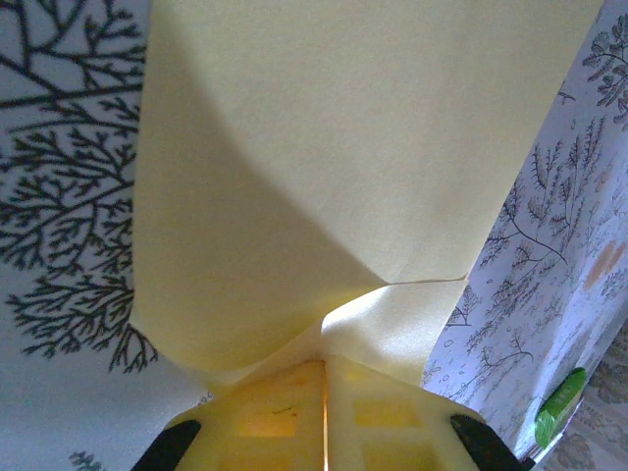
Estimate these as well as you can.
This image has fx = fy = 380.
Question: Say which is more distant from the camera: pixel 450,21 or pixel 379,301.
A) pixel 450,21 B) pixel 379,301
Answer: B)

Question: Which of pixel 513,165 or pixel 468,107 is the shorter distance from the camera?
A) pixel 513,165 B) pixel 468,107
Answer: B)

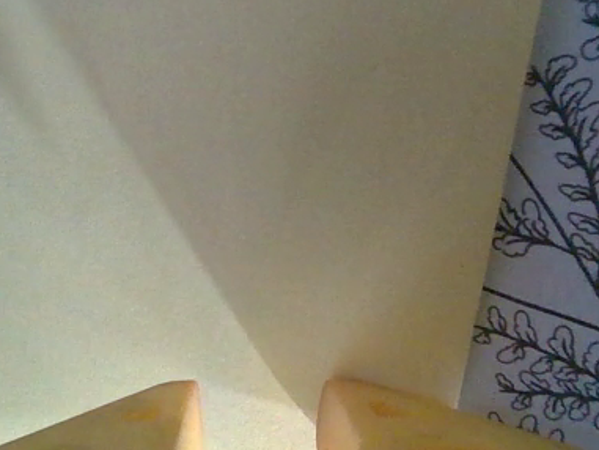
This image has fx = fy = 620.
Question: Say which is more distant from the camera: pixel 576,47 or pixel 32,175.
A) pixel 576,47 B) pixel 32,175
Answer: B)

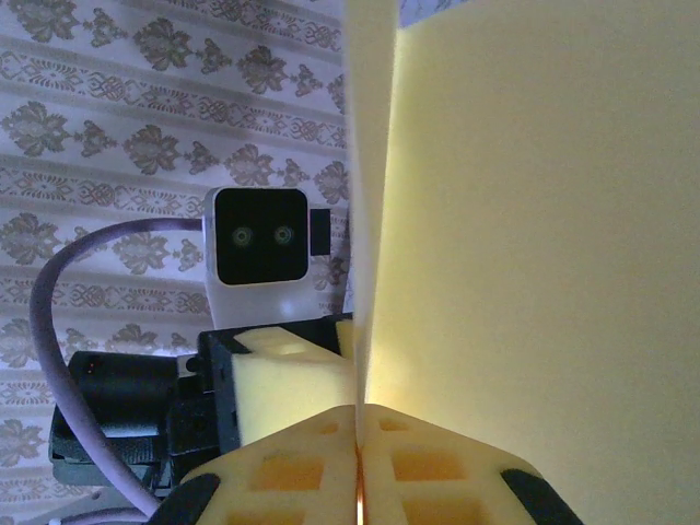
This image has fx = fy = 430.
Question: Say which is more distant from the camera: pixel 295,386 or pixel 162,189.
A) pixel 162,189 B) pixel 295,386
Answer: A)

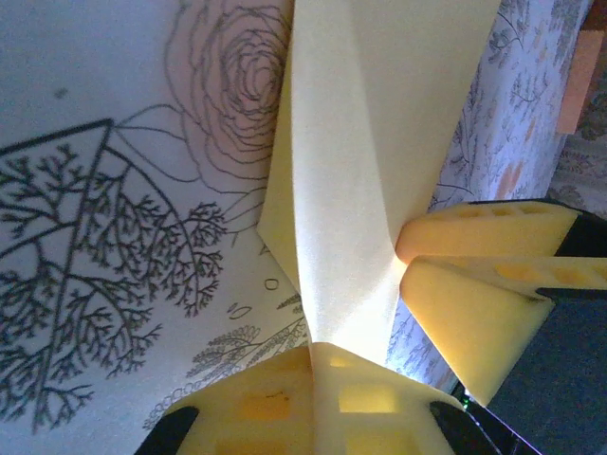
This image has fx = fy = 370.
Question: Say which is more distant from the camera: pixel 215,266 or pixel 450,107.
A) pixel 450,107 B) pixel 215,266
Answer: A)

